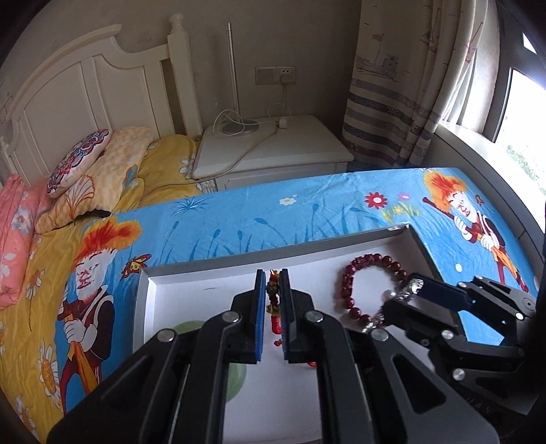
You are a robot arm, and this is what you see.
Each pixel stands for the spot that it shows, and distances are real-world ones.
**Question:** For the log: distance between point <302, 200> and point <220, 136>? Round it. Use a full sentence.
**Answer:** In the real scene, point <302, 200> and point <220, 136> are separated by 63 cm, point to point.

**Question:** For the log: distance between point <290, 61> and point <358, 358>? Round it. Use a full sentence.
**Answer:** In the real scene, point <290, 61> and point <358, 358> are separated by 99 cm, point to point.

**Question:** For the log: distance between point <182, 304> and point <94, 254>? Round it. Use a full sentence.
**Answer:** In the real scene, point <182, 304> and point <94, 254> are separated by 18 cm, point to point.

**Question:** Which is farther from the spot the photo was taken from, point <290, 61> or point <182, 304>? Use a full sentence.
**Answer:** In this photo, of point <290, 61> and point <182, 304>, the more distant one is point <290, 61>.

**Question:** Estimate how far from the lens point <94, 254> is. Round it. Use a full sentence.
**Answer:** Point <94, 254> is at a depth of 22 cm.

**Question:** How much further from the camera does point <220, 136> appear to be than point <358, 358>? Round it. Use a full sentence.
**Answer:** Relative to the camera, point <220, 136> is deeper than point <358, 358> by 70 cm.

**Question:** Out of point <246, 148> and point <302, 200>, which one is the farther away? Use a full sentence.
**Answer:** Between point <246, 148> and point <302, 200>, the more distant from the lens is point <246, 148>.

